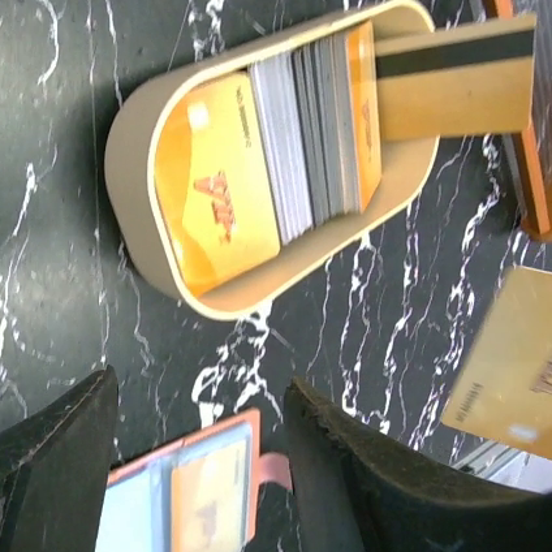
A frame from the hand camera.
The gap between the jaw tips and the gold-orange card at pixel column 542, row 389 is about 12 centimetres.
